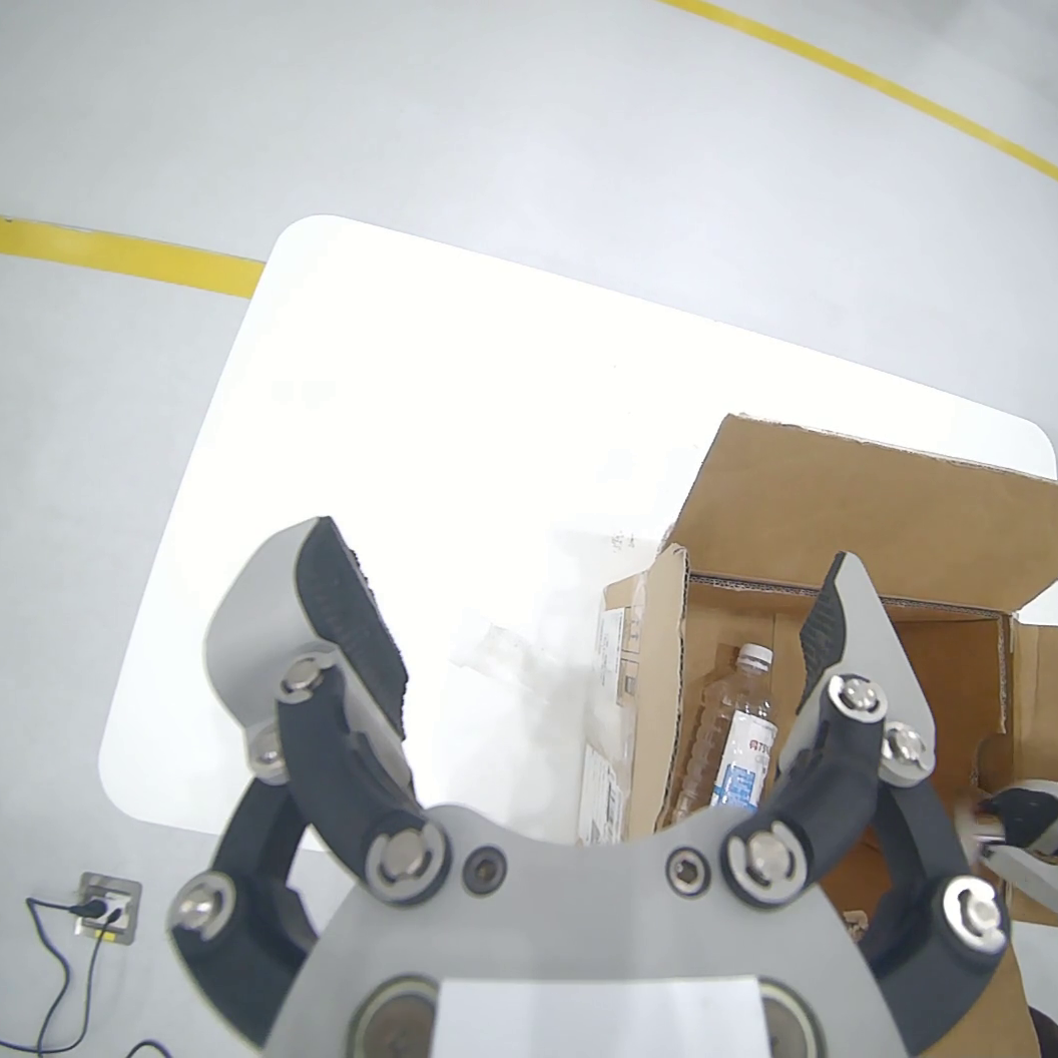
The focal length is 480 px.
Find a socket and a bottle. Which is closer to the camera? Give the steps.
Socket: at (120, 894), depth: about 80.0 cm
Bottle: at (725, 769), depth: about 39.9 cm
Compare the depths: 39.9 < 80.0
Answer: bottle
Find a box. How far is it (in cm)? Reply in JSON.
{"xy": [957, 545], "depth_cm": 30.8}
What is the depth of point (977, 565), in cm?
32.5
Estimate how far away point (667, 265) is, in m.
1.310
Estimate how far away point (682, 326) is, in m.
0.545
